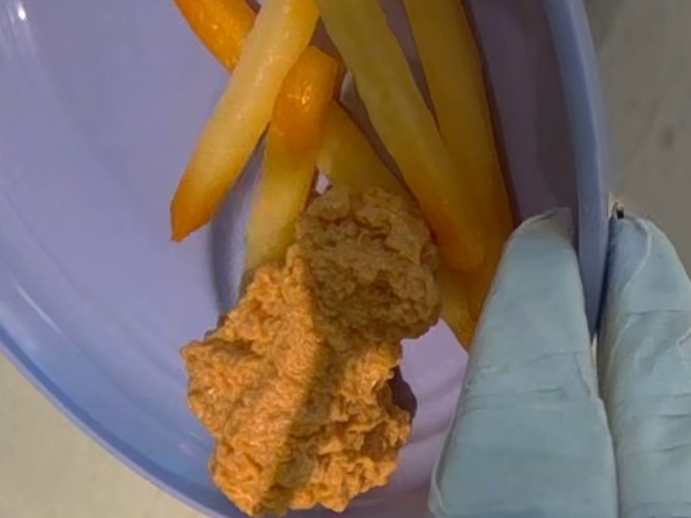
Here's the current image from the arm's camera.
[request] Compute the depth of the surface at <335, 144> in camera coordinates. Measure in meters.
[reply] 0.165 m
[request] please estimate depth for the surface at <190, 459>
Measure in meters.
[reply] 0.230 m
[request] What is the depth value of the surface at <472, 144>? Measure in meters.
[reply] 0.144 m
